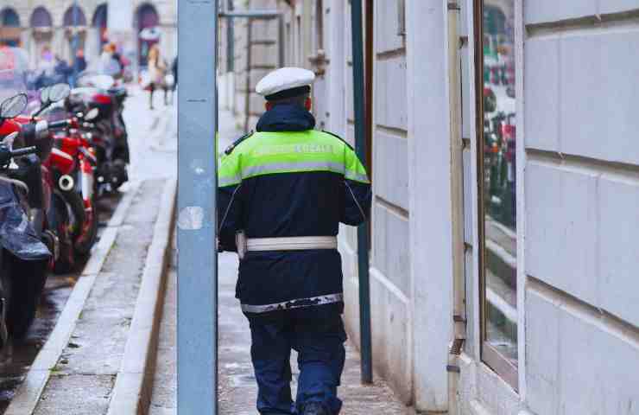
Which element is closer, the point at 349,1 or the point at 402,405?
the point at 402,405

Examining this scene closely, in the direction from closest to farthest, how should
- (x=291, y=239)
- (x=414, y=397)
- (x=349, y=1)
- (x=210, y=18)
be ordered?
1. (x=210, y=18)
2. (x=291, y=239)
3. (x=414, y=397)
4. (x=349, y=1)

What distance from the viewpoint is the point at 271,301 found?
5742 millimetres

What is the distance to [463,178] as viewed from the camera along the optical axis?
663 cm

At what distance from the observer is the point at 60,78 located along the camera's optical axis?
2441 cm

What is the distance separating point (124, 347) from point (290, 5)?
1306cm

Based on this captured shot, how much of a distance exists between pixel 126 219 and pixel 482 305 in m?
8.75

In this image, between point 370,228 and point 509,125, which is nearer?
point 509,125

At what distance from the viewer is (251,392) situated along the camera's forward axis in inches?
302

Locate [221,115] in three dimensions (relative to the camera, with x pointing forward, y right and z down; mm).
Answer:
(39312, -2710, -2543)

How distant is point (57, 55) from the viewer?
7094 cm

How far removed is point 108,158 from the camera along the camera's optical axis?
16297 millimetres

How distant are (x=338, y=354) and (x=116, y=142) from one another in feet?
37.2

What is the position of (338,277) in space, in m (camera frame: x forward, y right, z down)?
(5.82, 0.08, 0.28)

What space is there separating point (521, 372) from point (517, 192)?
65cm

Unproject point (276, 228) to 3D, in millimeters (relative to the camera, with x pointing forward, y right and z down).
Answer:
(5695, -171, 85)

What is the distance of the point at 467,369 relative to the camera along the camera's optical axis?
6.28 m

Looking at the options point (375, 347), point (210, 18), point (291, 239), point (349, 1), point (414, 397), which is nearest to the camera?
point (210, 18)

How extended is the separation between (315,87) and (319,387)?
895 centimetres

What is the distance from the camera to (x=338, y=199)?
231 inches

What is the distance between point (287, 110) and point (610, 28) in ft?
6.51

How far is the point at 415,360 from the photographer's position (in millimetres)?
6949

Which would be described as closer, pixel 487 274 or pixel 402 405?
pixel 487 274
